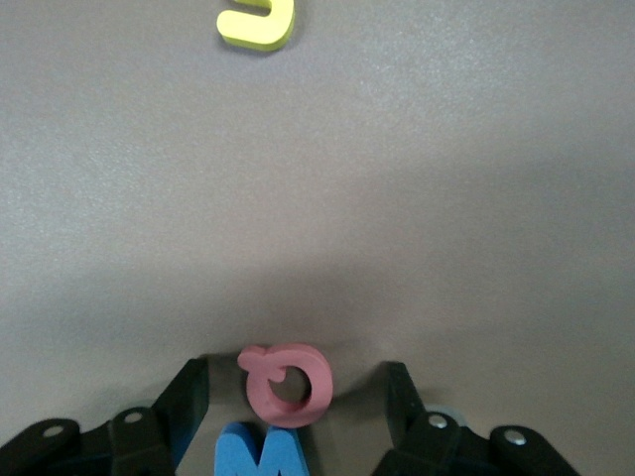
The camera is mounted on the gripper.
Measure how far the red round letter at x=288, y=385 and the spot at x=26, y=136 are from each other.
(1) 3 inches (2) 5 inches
(2)
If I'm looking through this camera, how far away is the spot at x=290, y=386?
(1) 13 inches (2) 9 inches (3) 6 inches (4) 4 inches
(3)
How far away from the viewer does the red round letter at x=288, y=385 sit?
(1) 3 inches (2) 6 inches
(2)
